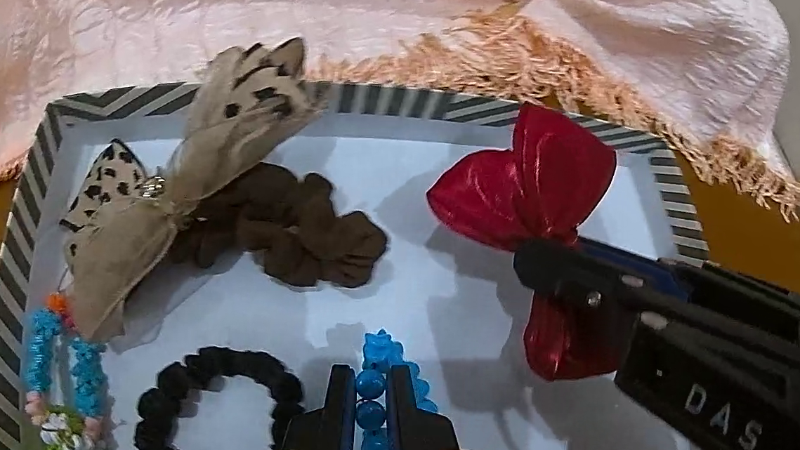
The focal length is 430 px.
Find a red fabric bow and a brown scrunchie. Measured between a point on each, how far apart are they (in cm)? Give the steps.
Red fabric bow: pixel (541, 187), depth: about 14.7 cm
Brown scrunchie: pixel (280, 216), depth: about 14.7 cm
Gap across the image: about 9.4 cm
Depth gap = 14.7 - 14.7 = 0.0 cm
Straight-line distance = sqrt(gap across the image^2 + depth gap^2) = sqrt(9.4^2 + 0.0^2) = 9.4 cm
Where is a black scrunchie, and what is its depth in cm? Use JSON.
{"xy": [159, 406], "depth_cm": 13.5}
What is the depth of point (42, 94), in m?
0.169
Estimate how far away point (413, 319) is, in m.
0.177
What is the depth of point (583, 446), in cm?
17.3
